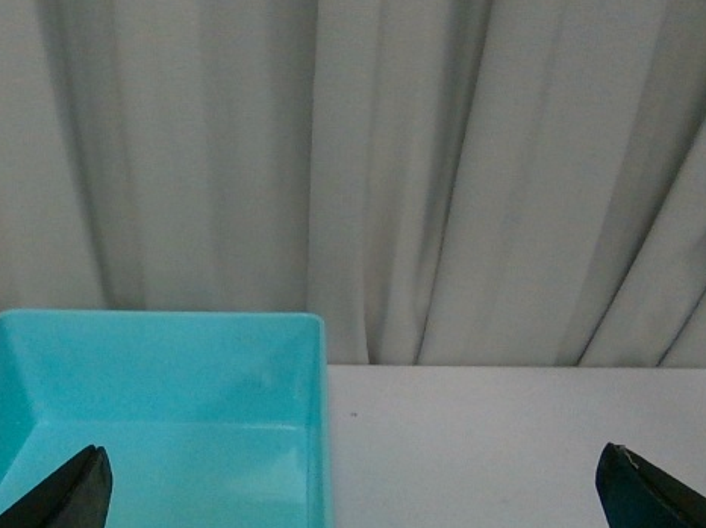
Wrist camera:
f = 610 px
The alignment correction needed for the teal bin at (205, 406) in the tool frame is 0.08 meters to the left and 0.22 meters down.
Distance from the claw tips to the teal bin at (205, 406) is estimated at 0.38 meters.
